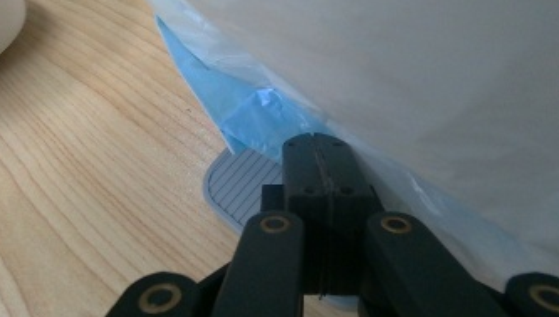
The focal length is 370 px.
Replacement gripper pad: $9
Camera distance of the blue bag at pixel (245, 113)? 13.4 cm
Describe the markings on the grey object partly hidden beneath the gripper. It has a series of thin parallel lines across its surface.
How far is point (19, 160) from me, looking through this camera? 15.2 cm
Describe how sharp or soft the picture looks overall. Slightly soft and grainy
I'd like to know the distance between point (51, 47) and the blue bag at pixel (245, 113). 13.3 cm
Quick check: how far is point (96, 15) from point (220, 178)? 14.0 cm
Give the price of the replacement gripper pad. $9
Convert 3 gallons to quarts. 12 quarts
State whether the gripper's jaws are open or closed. Closed or nearly closed
